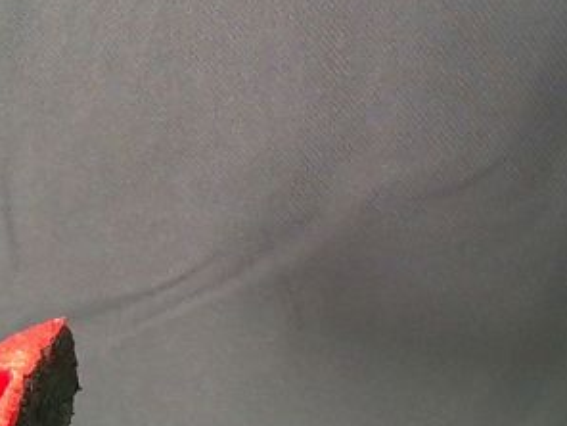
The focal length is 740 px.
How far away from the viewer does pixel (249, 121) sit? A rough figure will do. 18 cm
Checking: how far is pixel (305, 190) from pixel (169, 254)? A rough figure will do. 4 cm
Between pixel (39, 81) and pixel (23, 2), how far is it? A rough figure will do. 2 cm
